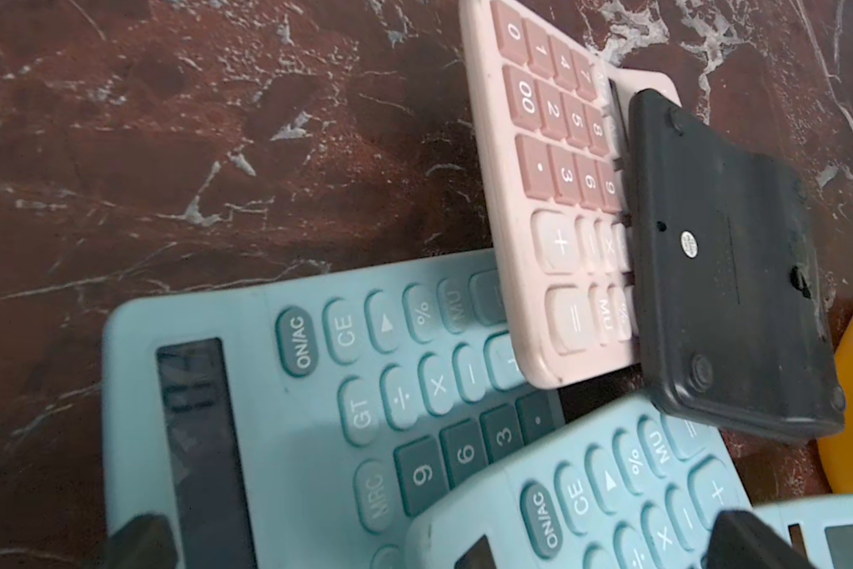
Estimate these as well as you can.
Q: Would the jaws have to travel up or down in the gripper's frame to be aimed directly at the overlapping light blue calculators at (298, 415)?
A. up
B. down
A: B
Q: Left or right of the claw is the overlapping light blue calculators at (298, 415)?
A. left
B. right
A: A
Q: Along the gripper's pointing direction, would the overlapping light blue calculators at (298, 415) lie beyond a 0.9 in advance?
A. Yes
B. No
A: A
